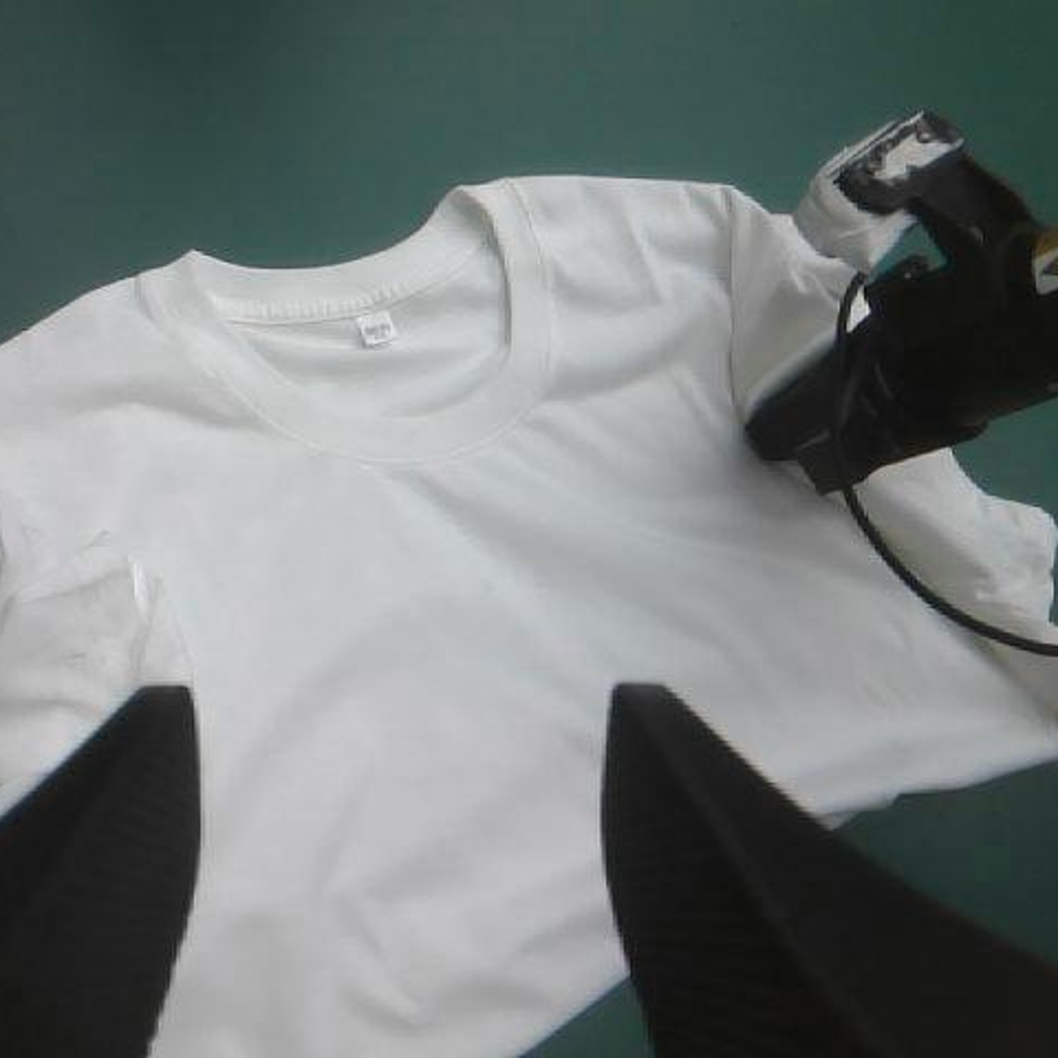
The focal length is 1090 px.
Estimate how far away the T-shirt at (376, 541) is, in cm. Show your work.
Real span ≈ 33.5 cm
Endpoints: (227, 263), (614, 983)
Span in the image = sqrt((614 - 227)^2 + (983 - 263)^2) = 817 px
Distance = focal length * real span / span in the image = 1090 * 33.5 / 817 = 44.7 cm
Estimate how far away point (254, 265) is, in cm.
49.1
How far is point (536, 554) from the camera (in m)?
0.470
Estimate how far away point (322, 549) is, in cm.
44.9
